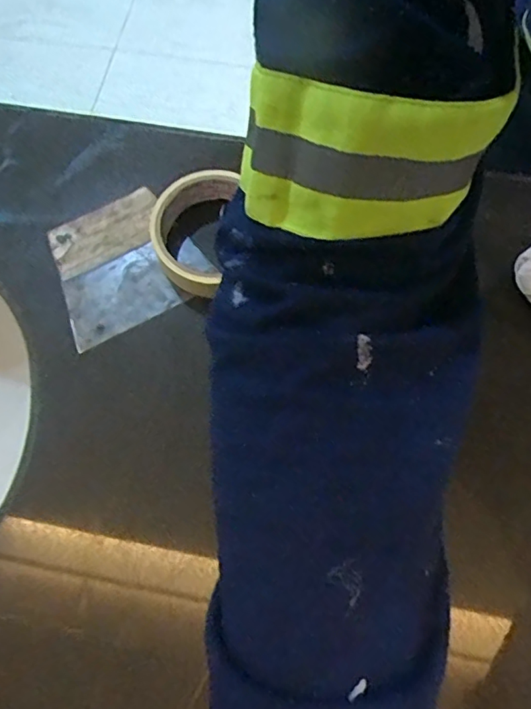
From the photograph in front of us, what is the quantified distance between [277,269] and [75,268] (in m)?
0.234

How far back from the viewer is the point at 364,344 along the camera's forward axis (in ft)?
0.606

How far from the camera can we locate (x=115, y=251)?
1.269ft

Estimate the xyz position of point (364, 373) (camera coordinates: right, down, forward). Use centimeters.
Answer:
(3.5, 0.7, 18.5)

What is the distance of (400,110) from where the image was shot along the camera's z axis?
15.9cm

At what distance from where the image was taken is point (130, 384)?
1.162 ft

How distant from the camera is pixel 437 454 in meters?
0.186

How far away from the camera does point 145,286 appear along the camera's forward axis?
377 mm

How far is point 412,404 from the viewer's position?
0.618 feet

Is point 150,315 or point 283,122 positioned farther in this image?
point 150,315

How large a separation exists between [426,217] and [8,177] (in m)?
0.375

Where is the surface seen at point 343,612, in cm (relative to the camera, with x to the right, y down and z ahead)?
(2.3, 7.7, 15.6)

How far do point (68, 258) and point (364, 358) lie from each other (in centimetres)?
27.4

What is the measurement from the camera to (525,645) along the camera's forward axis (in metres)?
0.298

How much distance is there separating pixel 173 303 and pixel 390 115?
24.0 cm

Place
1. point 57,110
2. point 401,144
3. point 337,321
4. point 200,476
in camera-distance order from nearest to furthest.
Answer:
point 401,144, point 337,321, point 200,476, point 57,110

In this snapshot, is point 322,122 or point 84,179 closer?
point 322,122

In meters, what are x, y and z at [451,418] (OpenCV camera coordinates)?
(0.069, 0.023, 0.192)

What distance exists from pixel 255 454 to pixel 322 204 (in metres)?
0.089

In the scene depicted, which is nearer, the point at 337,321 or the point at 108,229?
the point at 337,321

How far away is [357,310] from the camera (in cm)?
18.9

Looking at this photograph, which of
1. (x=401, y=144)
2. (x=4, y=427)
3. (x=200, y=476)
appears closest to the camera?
(x=401, y=144)

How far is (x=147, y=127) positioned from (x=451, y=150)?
319mm
